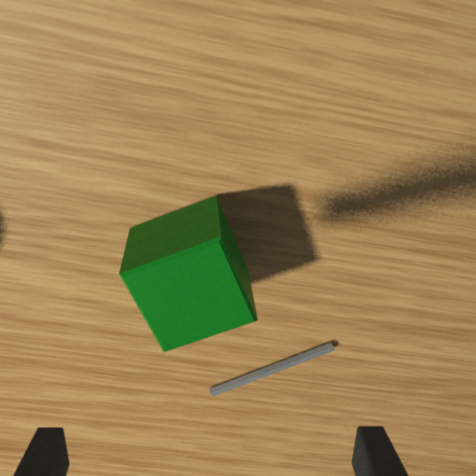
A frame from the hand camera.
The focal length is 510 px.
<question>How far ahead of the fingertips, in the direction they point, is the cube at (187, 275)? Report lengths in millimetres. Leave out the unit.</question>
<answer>75</answer>
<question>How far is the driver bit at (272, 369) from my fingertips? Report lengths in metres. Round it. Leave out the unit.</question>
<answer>0.14</answer>
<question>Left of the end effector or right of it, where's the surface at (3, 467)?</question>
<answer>left</answer>
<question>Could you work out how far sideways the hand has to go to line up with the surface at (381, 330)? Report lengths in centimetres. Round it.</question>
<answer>9 right</answer>
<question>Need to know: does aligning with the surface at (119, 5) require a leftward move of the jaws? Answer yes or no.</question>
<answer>Yes.</answer>
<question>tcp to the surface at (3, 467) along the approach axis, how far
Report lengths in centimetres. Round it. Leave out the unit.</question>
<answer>12</answer>
